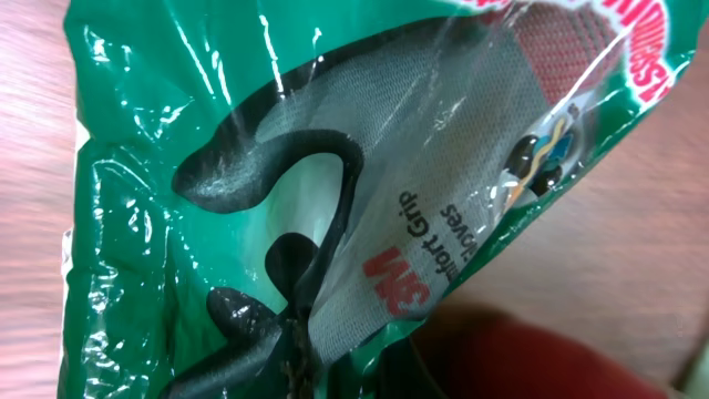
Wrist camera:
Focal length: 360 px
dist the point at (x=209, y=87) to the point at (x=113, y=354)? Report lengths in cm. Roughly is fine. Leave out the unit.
7

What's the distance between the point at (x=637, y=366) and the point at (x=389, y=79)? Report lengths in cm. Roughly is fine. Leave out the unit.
16

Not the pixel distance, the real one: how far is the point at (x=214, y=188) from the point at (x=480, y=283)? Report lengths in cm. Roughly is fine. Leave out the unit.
9

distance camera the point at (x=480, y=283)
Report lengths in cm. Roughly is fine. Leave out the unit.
12

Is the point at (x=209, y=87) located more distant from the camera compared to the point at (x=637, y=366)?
nope

